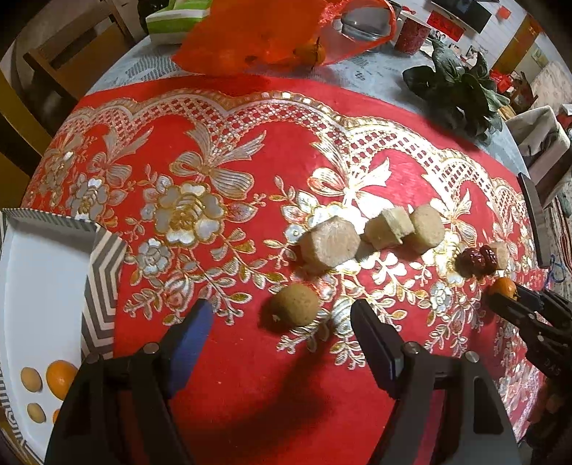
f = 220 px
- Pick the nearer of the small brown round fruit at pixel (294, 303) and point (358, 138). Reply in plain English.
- Comparing how far the small brown round fruit at pixel (294, 303) and point (358, 138) are from the camera, the nearer is the small brown round fruit at pixel (294, 303).
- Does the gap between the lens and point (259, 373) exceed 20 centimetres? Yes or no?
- no
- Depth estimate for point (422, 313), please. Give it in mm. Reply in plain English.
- In camera coordinates, point (422, 313) has a depth of 134 millimetres.
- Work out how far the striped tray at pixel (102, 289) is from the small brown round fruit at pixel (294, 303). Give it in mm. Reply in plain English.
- The Euclidean distance from the striped tray at pixel (102, 289) to the small brown round fruit at pixel (294, 303) measures 116 millimetres.
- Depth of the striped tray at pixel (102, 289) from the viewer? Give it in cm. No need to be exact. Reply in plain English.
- The striped tray at pixel (102, 289) appears at a camera distance of 10 centimetres.
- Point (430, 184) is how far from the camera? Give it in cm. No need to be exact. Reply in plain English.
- Looking through the camera, point (430, 184) is about 17 centimetres away.
